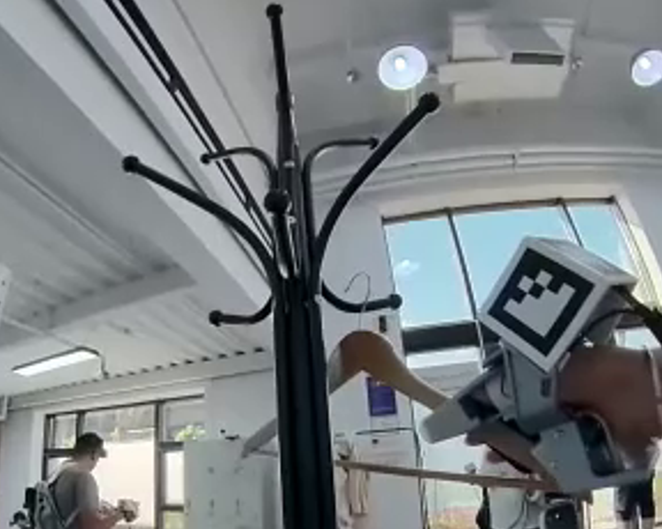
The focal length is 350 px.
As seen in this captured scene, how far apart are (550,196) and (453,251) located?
1692 mm

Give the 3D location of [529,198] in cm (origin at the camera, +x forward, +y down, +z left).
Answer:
(454.9, -98.7, -261.9)

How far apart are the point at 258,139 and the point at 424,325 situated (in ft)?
9.27

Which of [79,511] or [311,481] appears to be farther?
[79,511]

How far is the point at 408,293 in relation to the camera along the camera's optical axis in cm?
407.1

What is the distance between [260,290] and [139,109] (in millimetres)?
1432

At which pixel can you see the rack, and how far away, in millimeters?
(302, 417), 295 millimeters

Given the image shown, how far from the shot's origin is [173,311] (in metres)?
2.77

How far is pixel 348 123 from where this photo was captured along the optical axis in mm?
4921

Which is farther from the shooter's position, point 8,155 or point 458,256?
point 458,256

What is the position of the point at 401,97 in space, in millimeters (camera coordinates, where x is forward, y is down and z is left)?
(4580, -2168, -894)

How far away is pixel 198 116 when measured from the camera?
247.4 centimetres

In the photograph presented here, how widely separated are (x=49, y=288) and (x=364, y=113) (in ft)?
13.76

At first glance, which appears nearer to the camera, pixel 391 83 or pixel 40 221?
pixel 40 221

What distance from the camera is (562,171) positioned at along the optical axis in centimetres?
443.6

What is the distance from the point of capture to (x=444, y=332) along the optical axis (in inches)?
148.06

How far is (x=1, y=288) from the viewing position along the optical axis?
2.277 ft

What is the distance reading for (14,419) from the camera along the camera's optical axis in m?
3.49
